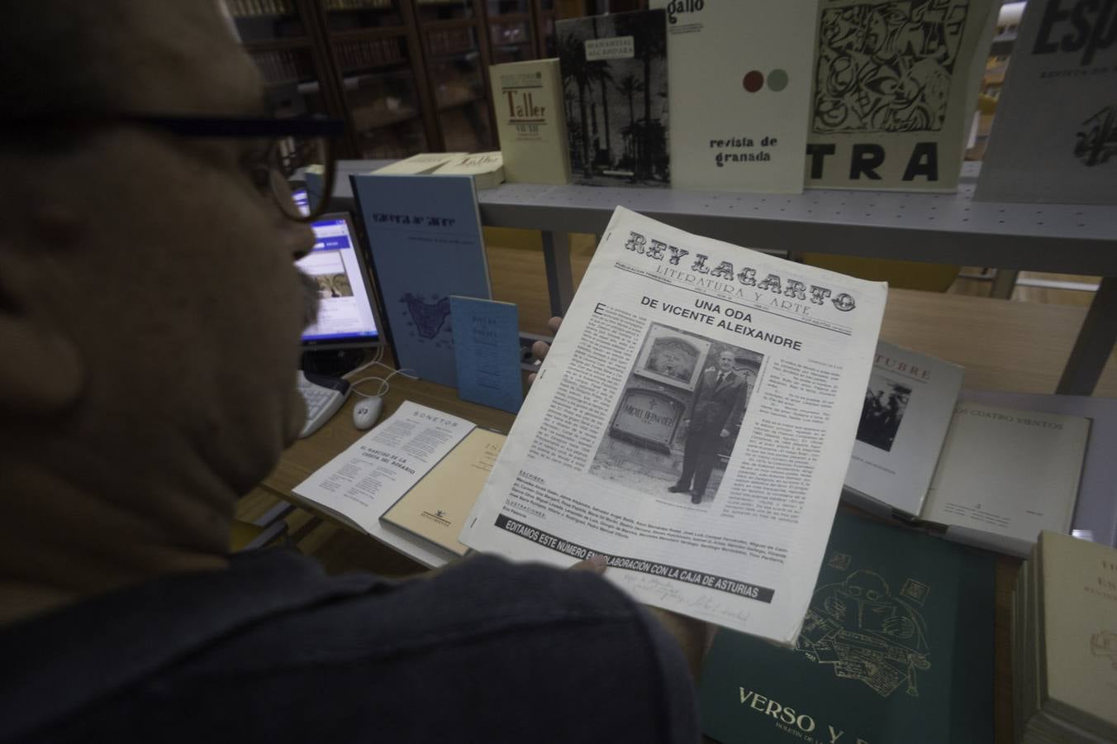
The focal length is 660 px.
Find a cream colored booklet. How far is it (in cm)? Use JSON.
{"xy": [387, 474], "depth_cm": 80.2}
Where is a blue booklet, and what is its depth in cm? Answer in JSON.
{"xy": [424, 261], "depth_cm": 91.2}
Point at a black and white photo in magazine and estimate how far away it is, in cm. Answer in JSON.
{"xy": [677, 417], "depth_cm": 60.3}
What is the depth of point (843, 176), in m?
0.662
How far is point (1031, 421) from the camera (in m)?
0.665
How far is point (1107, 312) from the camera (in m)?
0.646
